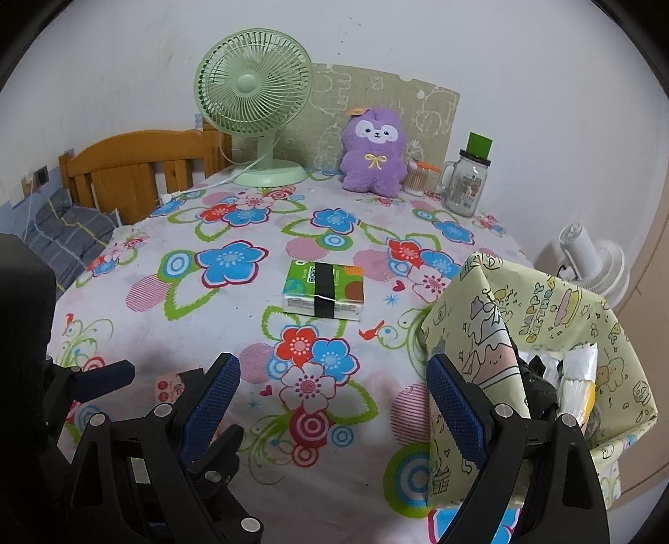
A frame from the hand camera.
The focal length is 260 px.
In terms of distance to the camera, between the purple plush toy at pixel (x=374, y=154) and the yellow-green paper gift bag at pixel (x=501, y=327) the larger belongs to the purple plush toy.
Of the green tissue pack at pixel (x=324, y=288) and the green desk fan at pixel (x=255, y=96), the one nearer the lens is the green tissue pack.
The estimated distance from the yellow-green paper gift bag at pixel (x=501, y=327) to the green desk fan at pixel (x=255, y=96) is 0.457 m.
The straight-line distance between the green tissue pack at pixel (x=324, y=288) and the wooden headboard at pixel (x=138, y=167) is 0.822 m.
